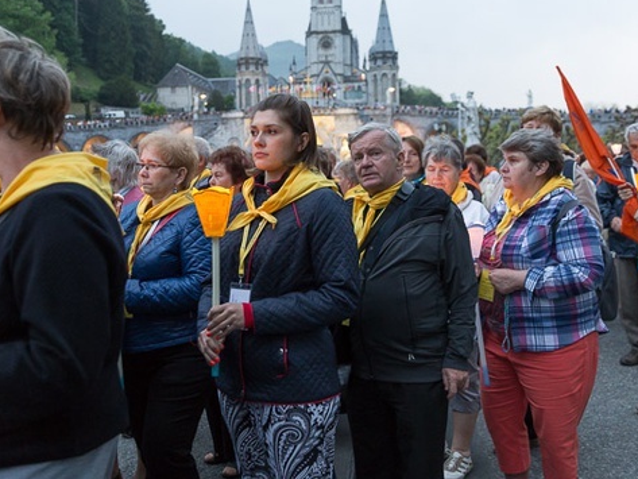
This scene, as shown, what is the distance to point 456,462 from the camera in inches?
175

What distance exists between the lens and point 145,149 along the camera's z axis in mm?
3776

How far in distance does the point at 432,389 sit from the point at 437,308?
37cm

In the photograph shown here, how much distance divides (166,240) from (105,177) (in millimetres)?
1459

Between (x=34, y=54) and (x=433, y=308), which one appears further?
(x=433, y=308)

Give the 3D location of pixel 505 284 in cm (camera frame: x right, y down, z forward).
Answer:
(95, 23, 340)

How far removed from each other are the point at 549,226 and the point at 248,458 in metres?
1.85

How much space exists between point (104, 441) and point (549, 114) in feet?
12.9

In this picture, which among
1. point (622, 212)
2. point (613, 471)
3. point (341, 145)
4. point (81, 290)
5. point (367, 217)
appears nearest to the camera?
point (81, 290)

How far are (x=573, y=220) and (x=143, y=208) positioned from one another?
2.33 metres

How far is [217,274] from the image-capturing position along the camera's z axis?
2712 mm

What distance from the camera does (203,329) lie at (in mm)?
2810

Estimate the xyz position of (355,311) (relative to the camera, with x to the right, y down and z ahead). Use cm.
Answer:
(16, 30, 287)

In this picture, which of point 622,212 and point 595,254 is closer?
point 595,254

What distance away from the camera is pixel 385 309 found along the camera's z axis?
3062mm

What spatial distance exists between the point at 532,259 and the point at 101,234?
238 cm

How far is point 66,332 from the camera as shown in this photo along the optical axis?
67.3 inches

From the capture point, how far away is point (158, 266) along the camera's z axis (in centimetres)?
349

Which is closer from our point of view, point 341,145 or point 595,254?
point 595,254

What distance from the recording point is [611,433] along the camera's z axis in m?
4.90

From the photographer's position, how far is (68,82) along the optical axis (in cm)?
190

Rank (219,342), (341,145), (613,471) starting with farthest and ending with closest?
(341,145)
(613,471)
(219,342)

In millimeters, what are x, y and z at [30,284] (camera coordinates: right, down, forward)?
(-705, 107, 1680)
